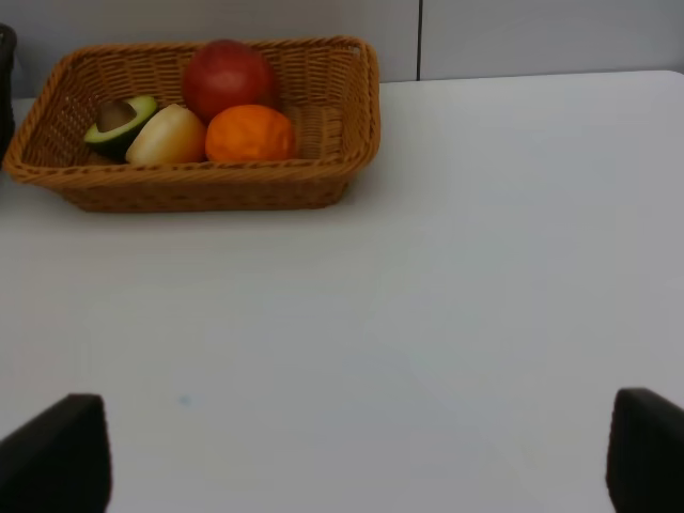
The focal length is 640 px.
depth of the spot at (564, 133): 0.589 meters
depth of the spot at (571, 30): 0.625 meters
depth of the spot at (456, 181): 0.551 meters
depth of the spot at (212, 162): 0.479 meters
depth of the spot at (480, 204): 0.528 meters
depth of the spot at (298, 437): 0.392 meters
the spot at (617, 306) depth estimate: 0.447 meters
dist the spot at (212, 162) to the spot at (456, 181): 0.208 meters
